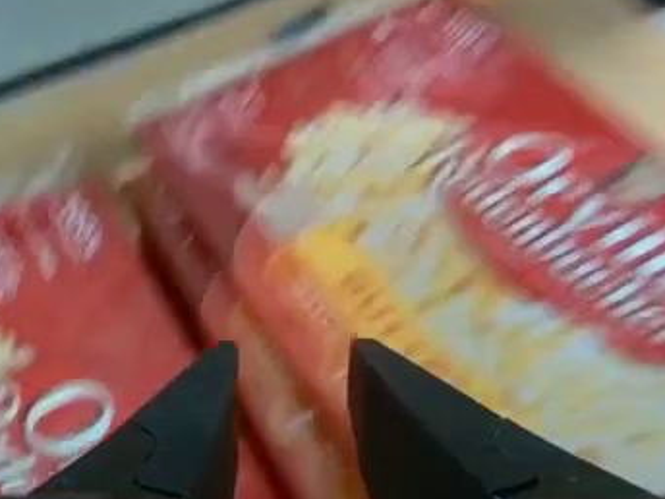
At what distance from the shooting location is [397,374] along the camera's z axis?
91 mm

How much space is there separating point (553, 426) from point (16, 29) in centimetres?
179.9

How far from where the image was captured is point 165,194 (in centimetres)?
15.6

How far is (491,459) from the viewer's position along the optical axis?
67mm

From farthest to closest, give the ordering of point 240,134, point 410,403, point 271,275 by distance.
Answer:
1. point 240,134
2. point 271,275
3. point 410,403

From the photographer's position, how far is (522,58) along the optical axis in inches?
6.96

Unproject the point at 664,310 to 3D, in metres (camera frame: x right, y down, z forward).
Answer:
(0.067, 0.013, 0.138)

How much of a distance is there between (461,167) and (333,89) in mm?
40

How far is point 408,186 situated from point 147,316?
2.74 inches

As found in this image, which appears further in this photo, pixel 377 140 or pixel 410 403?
pixel 377 140

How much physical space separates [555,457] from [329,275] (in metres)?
0.078

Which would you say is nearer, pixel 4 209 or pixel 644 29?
pixel 4 209

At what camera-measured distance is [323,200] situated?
0.152 metres

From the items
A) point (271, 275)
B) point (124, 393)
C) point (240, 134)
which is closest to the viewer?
point (124, 393)

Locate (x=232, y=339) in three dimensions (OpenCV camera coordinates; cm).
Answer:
(-2.2, 2.0, 13.7)

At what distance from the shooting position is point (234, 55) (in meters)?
0.172

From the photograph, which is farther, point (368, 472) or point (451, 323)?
point (451, 323)

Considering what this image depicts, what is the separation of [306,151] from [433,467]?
0.102 m

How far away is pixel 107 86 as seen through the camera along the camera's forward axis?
15.9 cm

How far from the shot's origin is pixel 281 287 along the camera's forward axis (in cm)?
13.7

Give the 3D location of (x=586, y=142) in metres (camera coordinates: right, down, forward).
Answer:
(0.061, -0.026, 0.163)

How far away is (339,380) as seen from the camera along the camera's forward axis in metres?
0.127
